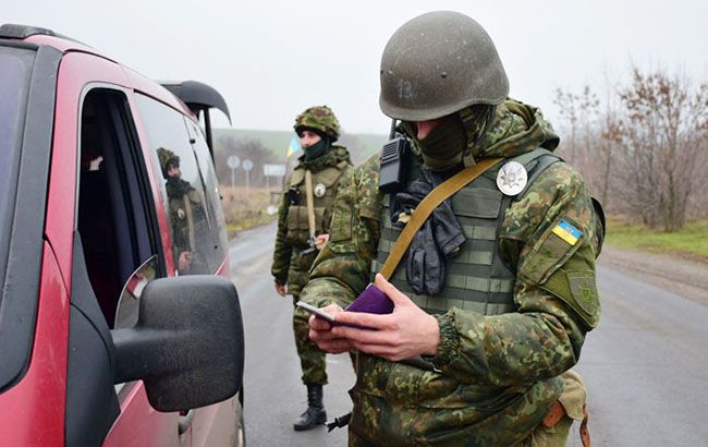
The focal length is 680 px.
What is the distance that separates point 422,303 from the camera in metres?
2.04

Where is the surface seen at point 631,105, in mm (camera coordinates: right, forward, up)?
(8607, 21125, 3669)

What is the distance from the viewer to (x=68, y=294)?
4.09ft

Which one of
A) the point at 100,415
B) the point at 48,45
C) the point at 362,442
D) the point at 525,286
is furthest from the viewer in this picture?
the point at 362,442

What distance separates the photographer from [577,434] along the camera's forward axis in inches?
170

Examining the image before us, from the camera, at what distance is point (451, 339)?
167 centimetres

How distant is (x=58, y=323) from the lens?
47.2 inches

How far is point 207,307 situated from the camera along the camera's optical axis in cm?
130

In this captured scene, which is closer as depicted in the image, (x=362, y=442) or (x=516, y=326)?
(x=516, y=326)

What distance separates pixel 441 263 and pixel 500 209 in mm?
228

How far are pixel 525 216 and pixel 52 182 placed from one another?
1.18 meters

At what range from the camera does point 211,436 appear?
238 cm

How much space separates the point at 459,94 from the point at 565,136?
32.6 m

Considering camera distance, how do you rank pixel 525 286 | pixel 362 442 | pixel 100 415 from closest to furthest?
1. pixel 100 415
2. pixel 525 286
3. pixel 362 442

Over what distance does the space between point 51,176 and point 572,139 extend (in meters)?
31.8

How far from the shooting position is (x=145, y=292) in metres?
1.32

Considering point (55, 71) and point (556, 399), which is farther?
point (556, 399)

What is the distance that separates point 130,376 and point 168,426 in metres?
0.51

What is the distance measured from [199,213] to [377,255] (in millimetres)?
972

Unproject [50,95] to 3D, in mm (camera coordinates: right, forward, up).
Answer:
(-631, 1415, 266)

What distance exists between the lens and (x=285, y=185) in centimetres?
515

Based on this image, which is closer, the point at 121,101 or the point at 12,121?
the point at 12,121

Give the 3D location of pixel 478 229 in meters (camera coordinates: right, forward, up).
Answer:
(0.35, 1.93, -0.02)
